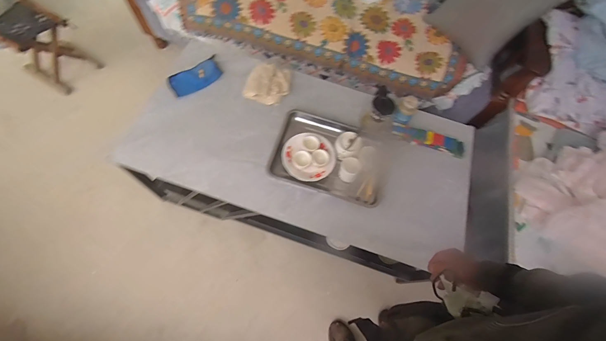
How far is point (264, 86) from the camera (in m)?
1.048
